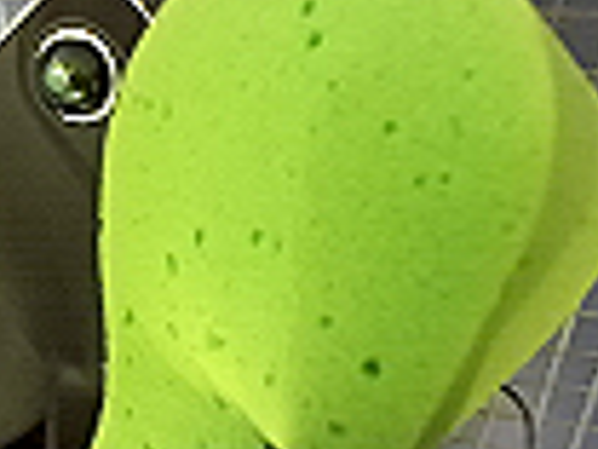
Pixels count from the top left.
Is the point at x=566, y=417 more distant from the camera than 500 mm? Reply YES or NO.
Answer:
YES
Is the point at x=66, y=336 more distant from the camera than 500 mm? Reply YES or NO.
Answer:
NO
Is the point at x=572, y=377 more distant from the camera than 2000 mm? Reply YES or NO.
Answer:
NO
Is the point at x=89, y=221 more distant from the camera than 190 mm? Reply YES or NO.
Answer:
YES
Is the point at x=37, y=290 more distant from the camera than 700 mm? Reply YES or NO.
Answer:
NO
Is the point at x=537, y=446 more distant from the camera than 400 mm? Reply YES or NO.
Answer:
YES
